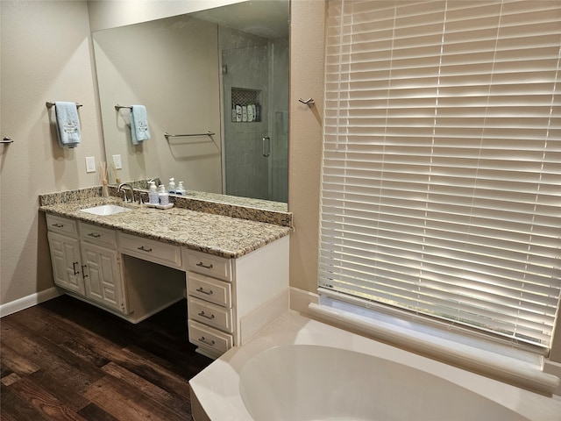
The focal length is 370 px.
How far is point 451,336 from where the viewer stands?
1.92 meters

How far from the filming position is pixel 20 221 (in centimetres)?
275

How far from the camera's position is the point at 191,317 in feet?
7.07

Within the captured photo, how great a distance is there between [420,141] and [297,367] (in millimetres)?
1341

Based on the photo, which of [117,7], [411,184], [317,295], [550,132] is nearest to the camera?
[550,132]

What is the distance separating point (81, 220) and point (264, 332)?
150cm

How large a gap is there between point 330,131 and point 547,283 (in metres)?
1.25

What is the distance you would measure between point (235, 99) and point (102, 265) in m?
1.46

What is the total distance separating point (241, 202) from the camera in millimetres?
2523

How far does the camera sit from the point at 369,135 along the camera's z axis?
1.96 m

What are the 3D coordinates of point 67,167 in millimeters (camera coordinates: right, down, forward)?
(-1702, -339, 2967)

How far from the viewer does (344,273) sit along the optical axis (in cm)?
219

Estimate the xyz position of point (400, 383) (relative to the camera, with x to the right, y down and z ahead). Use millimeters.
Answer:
(602, 871, 1871)

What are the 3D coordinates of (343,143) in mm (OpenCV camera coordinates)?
(344, -369, 2045)

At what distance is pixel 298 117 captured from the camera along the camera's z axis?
2.13m

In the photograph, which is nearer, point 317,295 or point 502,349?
point 502,349

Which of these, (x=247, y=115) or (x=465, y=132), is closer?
(x=465, y=132)

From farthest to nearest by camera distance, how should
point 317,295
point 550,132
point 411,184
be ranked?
point 317,295, point 411,184, point 550,132

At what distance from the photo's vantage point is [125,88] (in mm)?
3000

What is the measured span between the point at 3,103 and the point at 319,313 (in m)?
2.54

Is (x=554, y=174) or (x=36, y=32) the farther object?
(x=36, y=32)

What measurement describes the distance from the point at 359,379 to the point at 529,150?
4.48ft

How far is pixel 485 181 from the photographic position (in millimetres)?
1688
